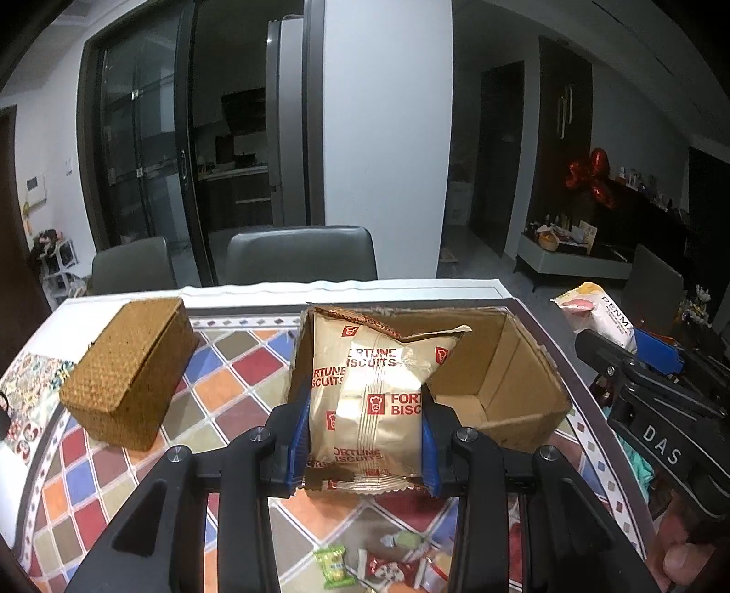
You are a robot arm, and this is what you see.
1. Are the camera and the spot at pixel <330, 213> less than 2 metres apart? Answer yes or no.
Yes.
2. Which of the spot at pixel <418, 121> or the spot at pixel <255, 81> is the shorter distance from the camera? Tell me briefly.
Closer: the spot at pixel <418, 121>
3. I'd like the distance from the camera to the spot at pixel <505, 132>. Answer in a sentence.
It's about 2.33 metres away.
4. Guess how far the spot at pixel <439, 398> is from the lens. Answer in a sentence.
It's about 0.36 metres away.
5. From the camera, how far is the spot at pixel <399, 275>? Tell me briefly.
Around 1.53 metres.
6. How far away from the viewer does the spot at pixel <263, 196> sit? Answer in a sentence.
The camera is 3.08 metres from the spot at pixel <263, 196>.
